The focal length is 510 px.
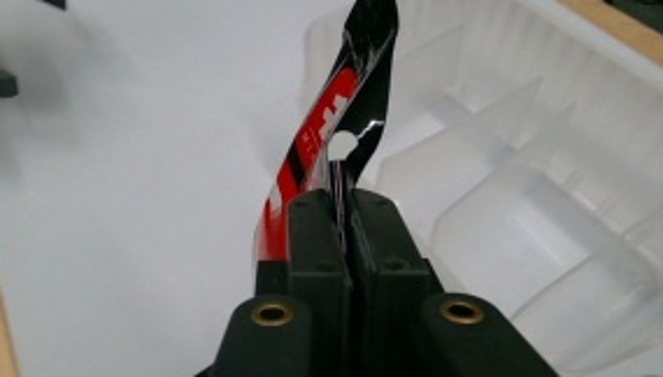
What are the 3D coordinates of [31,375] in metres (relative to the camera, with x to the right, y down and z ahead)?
(-0.165, 0.103, 0.264)

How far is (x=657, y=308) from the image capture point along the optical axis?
298 millimetres

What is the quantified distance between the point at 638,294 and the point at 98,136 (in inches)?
14.71

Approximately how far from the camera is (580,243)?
1.059ft

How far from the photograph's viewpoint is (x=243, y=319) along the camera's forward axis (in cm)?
6.8

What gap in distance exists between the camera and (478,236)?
1.054ft

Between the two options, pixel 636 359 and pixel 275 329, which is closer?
pixel 275 329

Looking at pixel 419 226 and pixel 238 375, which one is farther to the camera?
pixel 419 226

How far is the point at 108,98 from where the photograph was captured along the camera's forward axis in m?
0.394

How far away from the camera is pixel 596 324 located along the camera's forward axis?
29.4 centimetres

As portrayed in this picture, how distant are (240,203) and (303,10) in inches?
8.69

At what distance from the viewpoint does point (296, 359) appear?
6.0 centimetres

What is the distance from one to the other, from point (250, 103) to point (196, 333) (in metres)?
0.187

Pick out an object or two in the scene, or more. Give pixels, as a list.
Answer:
- clear plastic tray (547, 196)
- packet (331, 131)

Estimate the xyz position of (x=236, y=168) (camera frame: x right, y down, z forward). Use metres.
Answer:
(-0.068, -0.014, 0.354)

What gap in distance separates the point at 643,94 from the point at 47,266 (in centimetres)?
35.8

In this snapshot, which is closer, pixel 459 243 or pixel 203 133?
pixel 459 243

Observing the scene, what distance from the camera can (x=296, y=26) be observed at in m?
0.454
